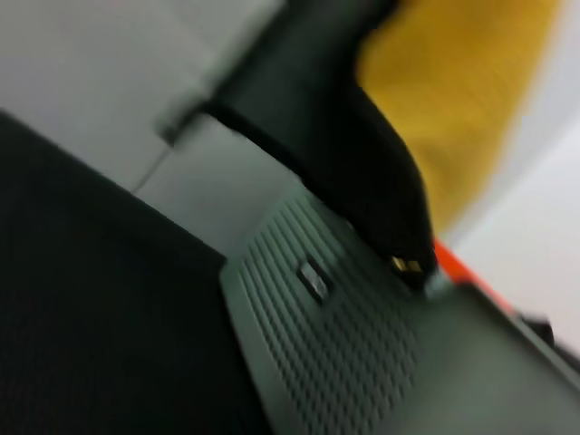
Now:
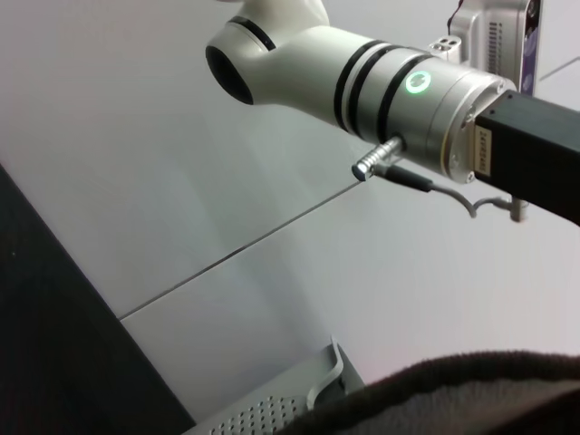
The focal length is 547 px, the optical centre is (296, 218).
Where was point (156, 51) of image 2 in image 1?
out of view
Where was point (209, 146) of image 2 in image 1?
out of view
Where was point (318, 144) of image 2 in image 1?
out of view
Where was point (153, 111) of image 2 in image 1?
out of view
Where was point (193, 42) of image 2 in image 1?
out of view
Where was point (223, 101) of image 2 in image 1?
out of view
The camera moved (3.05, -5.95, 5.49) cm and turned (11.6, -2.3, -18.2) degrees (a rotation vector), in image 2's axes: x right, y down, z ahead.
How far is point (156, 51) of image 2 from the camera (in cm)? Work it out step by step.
In image 1: out of view, so can't triangulate
Estimated depth ≈ 47.2 cm
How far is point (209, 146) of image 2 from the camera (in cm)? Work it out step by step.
In image 1: out of view, so can't triangulate
Estimated depth ≈ 49.7 cm
